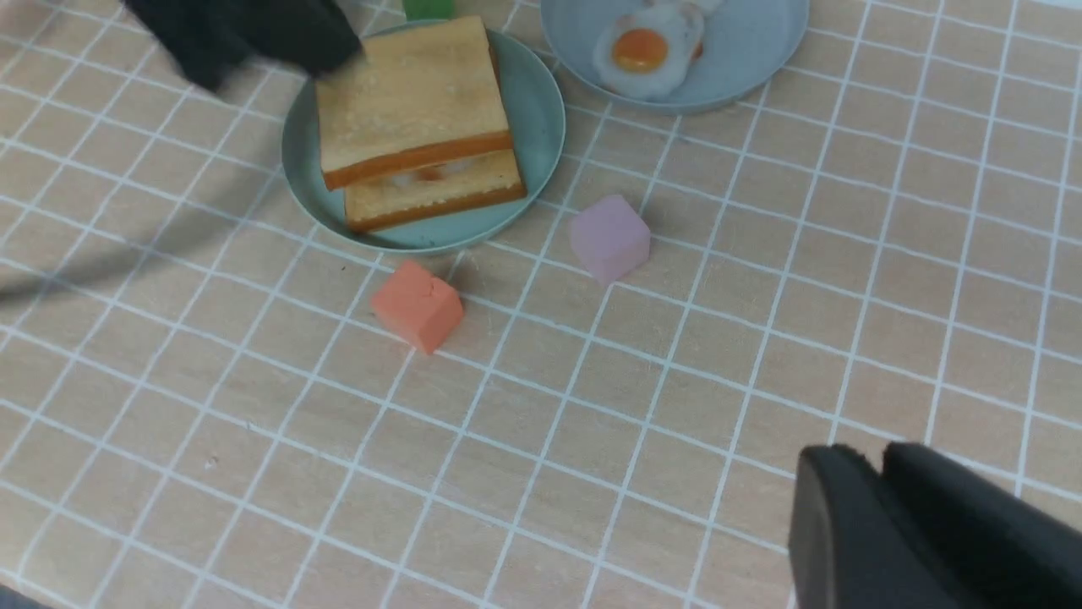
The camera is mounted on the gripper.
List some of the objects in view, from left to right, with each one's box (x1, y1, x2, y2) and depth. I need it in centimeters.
1. green plate: [281, 30, 566, 255], 52.6 cm
2. bread slice: [316, 16, 513, 189], 47.8 cm
3. bread slice: [345, 151, 527, 233], 48.3 cm
4. orange cube: [371, 261, 464, 354], 43.0 cm
5. fried egg: [388, 159, 475, 188], 48.2 cm
6. blue gray plate: [540, 0, 810, 114], 54.2 cm
7. purple cube: [570, 195, 651, 286], 44.2 cm
8. fried egg: [593, 1, 705, 101], 52.8 cm

